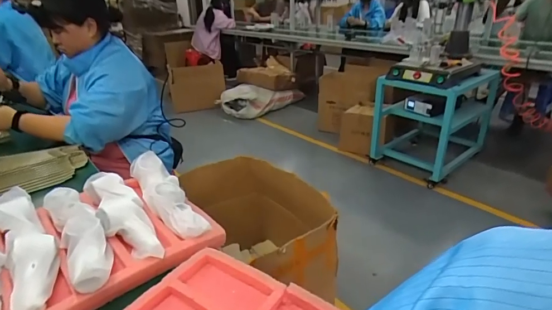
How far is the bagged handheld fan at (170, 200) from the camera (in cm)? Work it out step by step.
Edges: (138, 157), (194, 237)
Real size ≈ 20.7 cm
Size in the image = √((194 − 138)² + (237 − 157)²) = 98 px
Focal length ≈ 340 px
Distance from the camera = focal length × real size / size in the image = 340 × 20.7 / 98 = 71.8 cm
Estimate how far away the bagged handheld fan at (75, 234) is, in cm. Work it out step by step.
Edges: (59, 187), (95, 291)
Real size ≈ 19.6 cm
Size in the image = √((95 − 59)² + (291 − 187)²) = 110 px
Distance from the camera = focal length × real size / size in the image = 340 × 19.6 / 110 = 60.6 cm
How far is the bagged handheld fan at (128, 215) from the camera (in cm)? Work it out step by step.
Edges: (101, 172), (144, 258)
Real size ≈ 18.6 cm
Size in the image = √((144 − 101)² + (258 − 172)²) = 96 px
Distance from the camera = focal length × real size / size in the image = 340 × 18.6 / 96 = 65.9 cm
